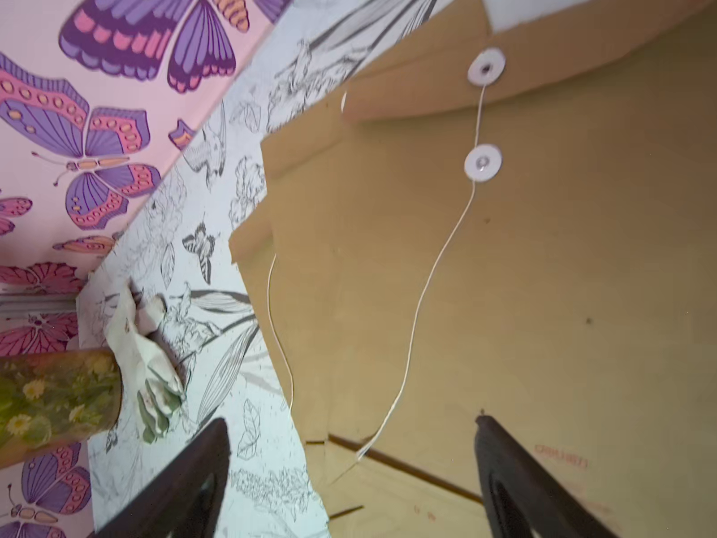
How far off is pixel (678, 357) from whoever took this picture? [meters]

~0.164 m.

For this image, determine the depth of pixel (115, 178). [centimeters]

~49.4 cm.

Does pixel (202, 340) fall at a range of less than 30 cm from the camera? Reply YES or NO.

NO.

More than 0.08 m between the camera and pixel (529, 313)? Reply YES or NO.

YES.

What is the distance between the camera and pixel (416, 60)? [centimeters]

~24.4 cm.

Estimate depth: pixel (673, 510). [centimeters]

~16.1 cm.

